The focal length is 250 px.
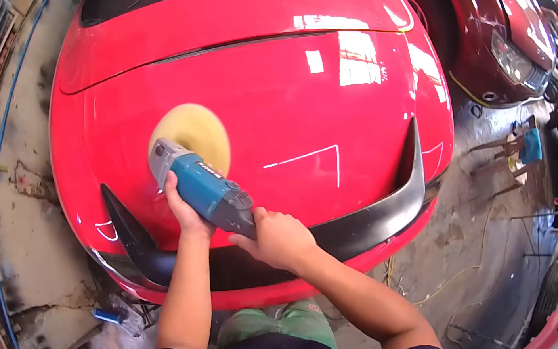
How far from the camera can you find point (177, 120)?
0.528m

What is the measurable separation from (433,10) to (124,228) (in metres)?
1.758

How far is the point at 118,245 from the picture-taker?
697 millimetres

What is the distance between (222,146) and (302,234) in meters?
0.270

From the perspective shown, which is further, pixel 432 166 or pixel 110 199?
pixel 432 166

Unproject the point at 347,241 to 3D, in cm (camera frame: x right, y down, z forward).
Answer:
(16.7, 16.5, 56.7)

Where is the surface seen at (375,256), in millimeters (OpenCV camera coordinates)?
(362, 307, 832)

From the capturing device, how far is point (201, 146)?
20.72 inches

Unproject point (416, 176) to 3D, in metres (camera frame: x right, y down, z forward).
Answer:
(0.394, 0.006, 0.621)

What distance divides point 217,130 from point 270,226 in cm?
26.2

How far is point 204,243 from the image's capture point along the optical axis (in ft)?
1.437

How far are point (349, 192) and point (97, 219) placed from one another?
2.849 ft

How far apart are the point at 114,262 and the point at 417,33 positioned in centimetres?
143.1

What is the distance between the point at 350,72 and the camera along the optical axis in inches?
58.23

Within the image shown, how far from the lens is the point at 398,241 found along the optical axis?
842 mm

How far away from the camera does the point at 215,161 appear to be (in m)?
0.533

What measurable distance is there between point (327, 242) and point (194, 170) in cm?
34.6

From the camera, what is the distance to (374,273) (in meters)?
1.336

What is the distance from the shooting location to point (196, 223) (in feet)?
1.412
